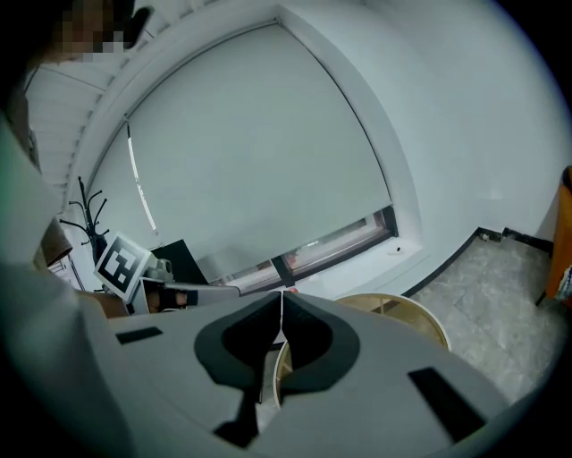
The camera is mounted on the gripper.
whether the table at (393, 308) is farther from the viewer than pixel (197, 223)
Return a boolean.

false

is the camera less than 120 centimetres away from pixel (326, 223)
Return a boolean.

true

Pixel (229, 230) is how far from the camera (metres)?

approximately 0.836 metres

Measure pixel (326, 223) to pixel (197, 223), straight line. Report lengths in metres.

approximately 0.854 metres

